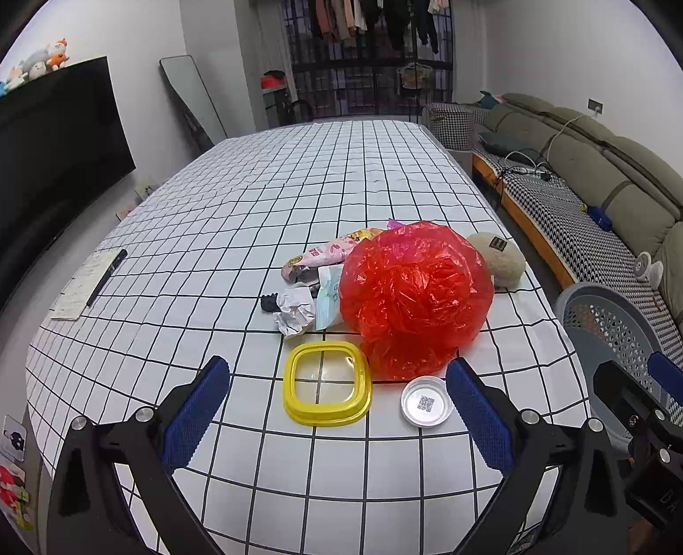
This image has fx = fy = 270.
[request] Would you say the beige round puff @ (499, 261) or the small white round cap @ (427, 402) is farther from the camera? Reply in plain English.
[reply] Of the pair the beige round puff @ (499, 261) and the small white round cap @ (427, 402), the one farther out is the beige round puff.
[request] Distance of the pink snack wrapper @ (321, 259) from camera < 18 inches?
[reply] Yes.
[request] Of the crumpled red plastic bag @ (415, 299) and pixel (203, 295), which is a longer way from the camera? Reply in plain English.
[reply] Checking the crumpled red plastic bag @ (415, 299) against pixel (203, 295), the farther from the camera turns out to be pixel (203, 295).
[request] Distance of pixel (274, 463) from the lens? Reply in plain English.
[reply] The estimated depth of pixel (274, 463) from the camera is 6.2 inches.
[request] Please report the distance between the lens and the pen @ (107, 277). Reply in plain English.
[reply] The camera is separated from the pen @ (107, 277) by 13.5 inches.
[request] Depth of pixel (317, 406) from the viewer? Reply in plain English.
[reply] Relative to the camera, pixel (317, 406) sits at a depth of 6.9 inches.
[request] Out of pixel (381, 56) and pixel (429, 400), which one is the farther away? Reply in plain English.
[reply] Measured from the camera, the farther of pixel (381, 56) and pixel (429, 400) is pixel (381, 56).
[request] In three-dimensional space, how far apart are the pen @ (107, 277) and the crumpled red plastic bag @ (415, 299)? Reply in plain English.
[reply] The real-world distance between the pen @ (107, 277) and the crumpled red plastic bag @ (415, 299) is approximately 19.4 inches.
